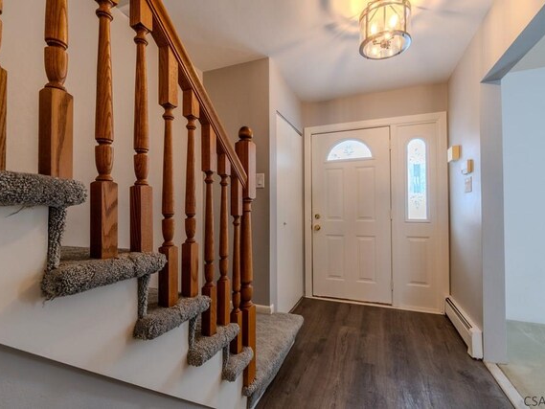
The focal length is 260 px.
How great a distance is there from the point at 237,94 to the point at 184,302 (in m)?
2.04

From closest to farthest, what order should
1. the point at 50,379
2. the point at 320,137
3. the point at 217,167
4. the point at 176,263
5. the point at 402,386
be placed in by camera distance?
the point at 50,379 → the point at 176,263 → the point at 217,167 → the point at 402,386 → the point at 320,137

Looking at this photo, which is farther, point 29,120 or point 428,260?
point 428,260

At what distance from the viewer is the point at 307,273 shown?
3166 mm

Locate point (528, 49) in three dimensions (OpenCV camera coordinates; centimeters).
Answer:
(149, -90, 149)

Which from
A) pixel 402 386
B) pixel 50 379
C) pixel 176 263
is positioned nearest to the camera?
pixel 50 379

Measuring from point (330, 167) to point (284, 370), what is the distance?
214 cm

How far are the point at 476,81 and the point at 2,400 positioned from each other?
9.02ft

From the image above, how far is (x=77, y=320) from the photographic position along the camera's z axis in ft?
1.89

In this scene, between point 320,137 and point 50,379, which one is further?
point 320,137

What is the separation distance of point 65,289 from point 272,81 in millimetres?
2291

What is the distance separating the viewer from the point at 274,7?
5.70 feet

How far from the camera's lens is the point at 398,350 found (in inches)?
77.9

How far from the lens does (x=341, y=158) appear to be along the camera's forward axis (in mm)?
3070

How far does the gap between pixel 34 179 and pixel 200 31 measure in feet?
6.49

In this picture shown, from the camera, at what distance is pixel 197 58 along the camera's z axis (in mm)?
2362

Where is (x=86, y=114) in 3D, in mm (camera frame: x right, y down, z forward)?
(-1045, -508, 1516)

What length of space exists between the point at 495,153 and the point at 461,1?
3.29ft

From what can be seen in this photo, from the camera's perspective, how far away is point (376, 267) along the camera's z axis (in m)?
2.90

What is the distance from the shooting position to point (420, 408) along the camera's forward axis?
4.64ft

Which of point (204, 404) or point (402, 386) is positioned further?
point (402, 386)

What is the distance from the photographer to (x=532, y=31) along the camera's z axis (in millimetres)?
1341

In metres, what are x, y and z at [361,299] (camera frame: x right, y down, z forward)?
(1.01, 1.07, 2.94)
